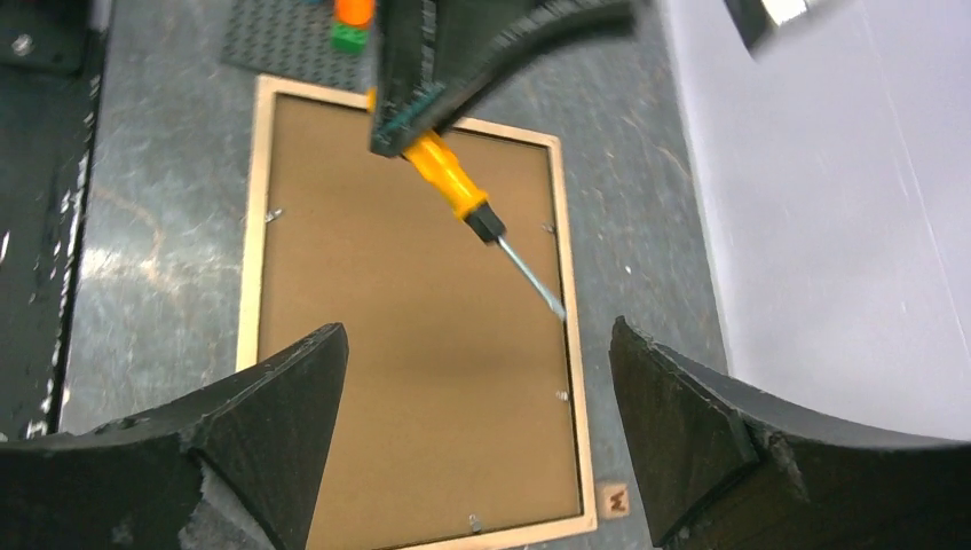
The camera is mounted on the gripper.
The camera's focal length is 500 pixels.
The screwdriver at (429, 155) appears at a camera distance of 21.7 centimeters.
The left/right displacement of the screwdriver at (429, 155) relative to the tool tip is 2.2 centimeters to the left.
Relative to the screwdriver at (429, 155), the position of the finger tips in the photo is lower.
